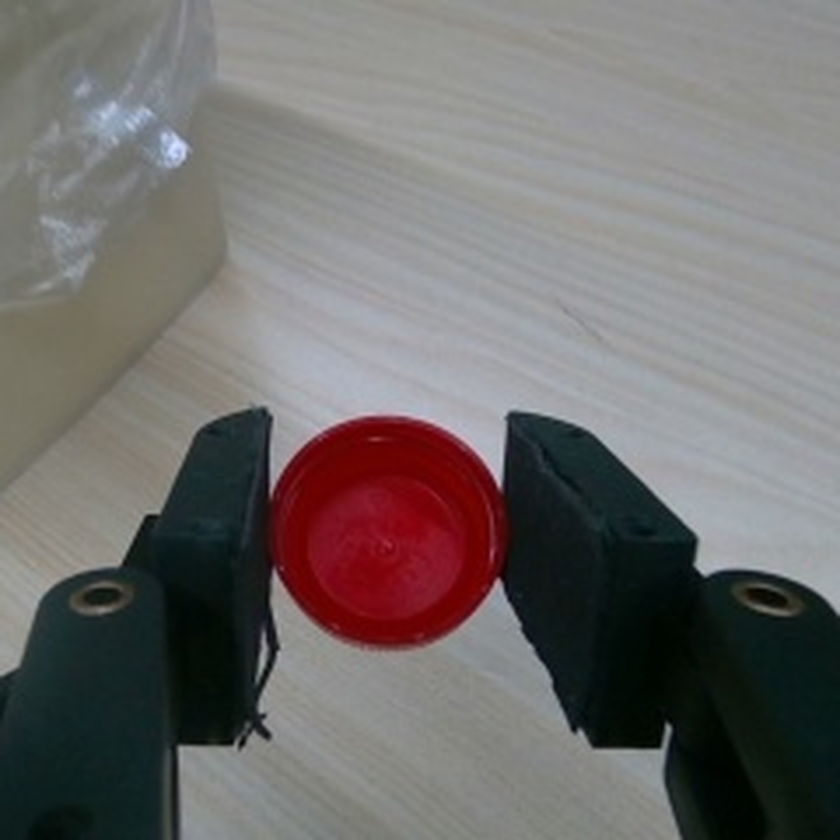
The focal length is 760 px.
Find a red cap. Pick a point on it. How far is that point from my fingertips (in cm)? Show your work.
Where the fingertips would meet: pixel (381, 463), depth ≈ 11.2 cm
Red cap: pixel (386, 509), depth ≈ 9.7 cm
Ahead = object depth - fingertip depth = 9.7 - 11.2 = -1.5 cm
Right of the fingertips ≈ 0.0 cm
Down from the fingertips ≈ 0.5 cm
Straight-line distance = √(ahead² + right² + down²) = √((-1.5)² + 0.0² + 0.5²) = 1.6 cm
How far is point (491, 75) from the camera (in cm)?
29.4
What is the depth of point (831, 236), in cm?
23.8
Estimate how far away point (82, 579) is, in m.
0.07
